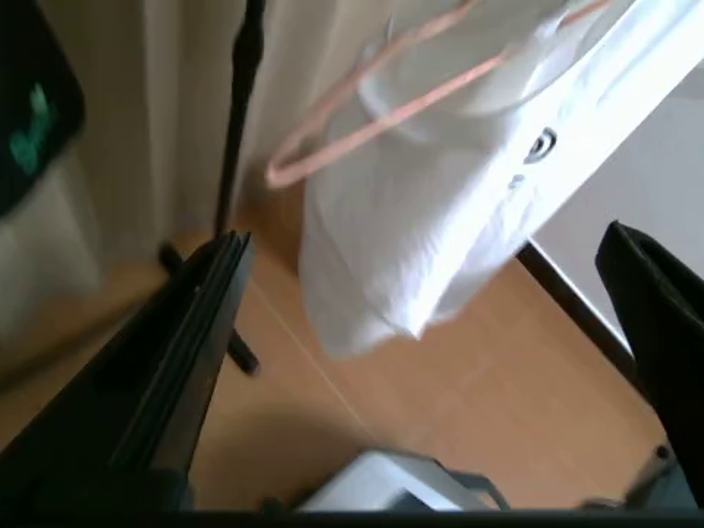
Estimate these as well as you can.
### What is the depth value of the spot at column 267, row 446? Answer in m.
Around 1.124 metres

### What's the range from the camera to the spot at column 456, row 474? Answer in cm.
Around 99.9 centimetres

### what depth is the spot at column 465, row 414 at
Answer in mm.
Around 1335 millimetres

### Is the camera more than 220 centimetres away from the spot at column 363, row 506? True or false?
False

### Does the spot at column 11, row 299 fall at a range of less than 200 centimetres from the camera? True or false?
True

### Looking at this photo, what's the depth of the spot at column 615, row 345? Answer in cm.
Around 152.8 centimetres

